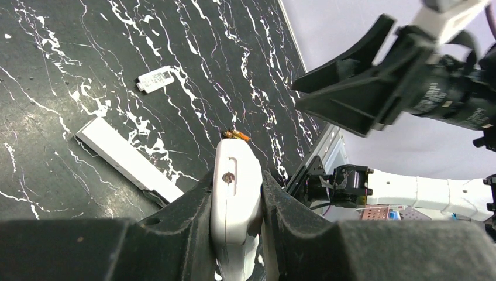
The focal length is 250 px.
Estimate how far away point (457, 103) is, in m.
0.246
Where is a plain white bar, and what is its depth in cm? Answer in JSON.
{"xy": [97, 134], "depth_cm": 26.1}
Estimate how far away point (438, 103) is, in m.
0.247
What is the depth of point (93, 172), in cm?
28.0
